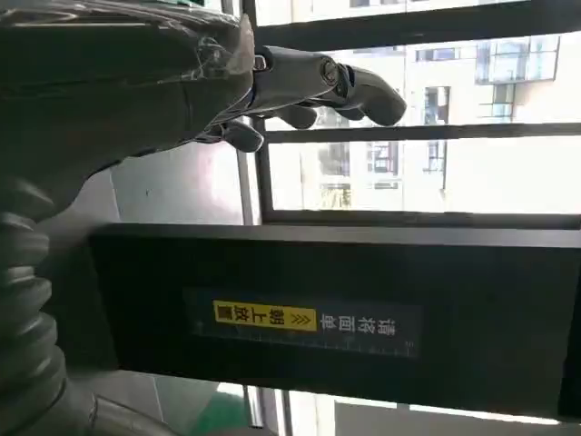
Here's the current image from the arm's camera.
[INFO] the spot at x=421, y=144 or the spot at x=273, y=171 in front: the spot at x=421, y=144
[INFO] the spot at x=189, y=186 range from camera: 0.6 m
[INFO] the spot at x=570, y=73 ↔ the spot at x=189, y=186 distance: 1.9 m
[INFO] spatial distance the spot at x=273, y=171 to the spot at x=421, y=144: 0.8 m
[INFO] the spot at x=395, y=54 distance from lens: 2.0 m
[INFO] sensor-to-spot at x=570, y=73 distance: 1.7 m
